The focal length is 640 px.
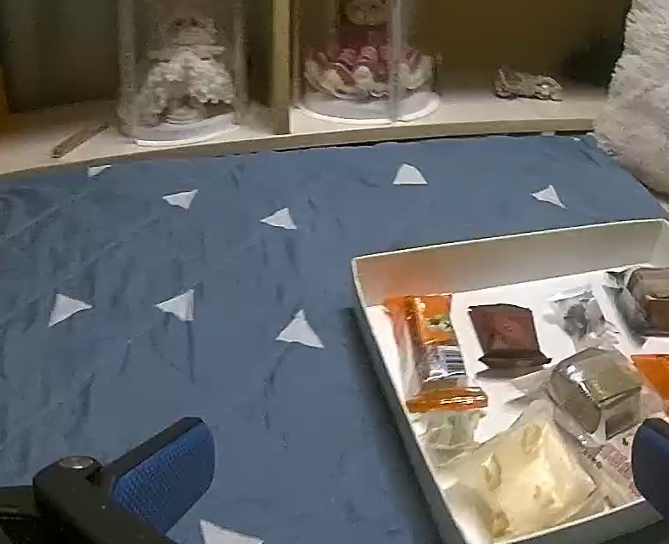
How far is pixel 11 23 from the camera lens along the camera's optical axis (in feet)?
2.81

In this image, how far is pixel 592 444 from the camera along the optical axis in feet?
1.27

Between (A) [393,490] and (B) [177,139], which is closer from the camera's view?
(A) [393,490]

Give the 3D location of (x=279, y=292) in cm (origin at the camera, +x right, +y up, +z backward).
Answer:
(-4.7, -1.8, -53.9)

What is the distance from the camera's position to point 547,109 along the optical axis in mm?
834

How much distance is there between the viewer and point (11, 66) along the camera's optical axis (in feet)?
2.91

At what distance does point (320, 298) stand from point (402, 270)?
0.07m

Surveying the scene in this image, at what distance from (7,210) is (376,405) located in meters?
0.46

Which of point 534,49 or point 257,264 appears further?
point 534,49

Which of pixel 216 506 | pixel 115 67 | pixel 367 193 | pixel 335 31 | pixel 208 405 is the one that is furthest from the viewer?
pixel 115 67

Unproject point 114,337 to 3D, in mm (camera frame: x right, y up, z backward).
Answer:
(-177, -52, -485)

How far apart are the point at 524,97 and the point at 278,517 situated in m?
0.71

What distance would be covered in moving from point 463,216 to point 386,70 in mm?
246

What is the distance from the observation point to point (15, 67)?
89.0 cm

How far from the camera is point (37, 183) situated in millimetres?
671

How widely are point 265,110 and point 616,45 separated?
2.138 ft

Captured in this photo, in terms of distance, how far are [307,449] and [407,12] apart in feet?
1.79

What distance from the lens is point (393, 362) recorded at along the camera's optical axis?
0.48m

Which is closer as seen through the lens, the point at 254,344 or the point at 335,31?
the point at 254,344

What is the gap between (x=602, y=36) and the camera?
3.302ft

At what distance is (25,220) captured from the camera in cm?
60.6

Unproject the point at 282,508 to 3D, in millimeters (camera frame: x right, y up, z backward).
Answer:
(-35, -147, -377)

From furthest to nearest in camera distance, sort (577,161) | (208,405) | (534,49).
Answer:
(534,49), (577,161), (208,405)
